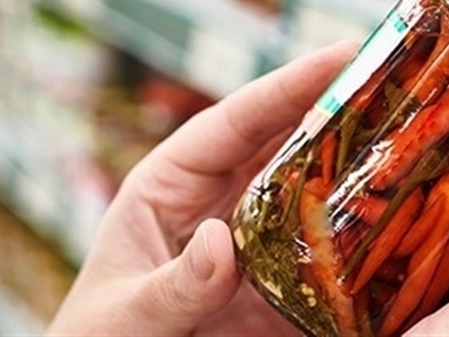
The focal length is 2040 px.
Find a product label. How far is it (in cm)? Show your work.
Position in the image: (357, 72)
Opposite edges: (306, 132), (401, 19)
Size in the image = sqrt((401 - 306)**2 + (132 - 19)**2) = 148 px
Real size ~ 4.3 cm
Distance = focal length * real size / size in the image = 2040 * 4.3 / 148 = 59.3 cm
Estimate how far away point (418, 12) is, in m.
0.584
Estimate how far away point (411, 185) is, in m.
0.568
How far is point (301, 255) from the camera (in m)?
0.584
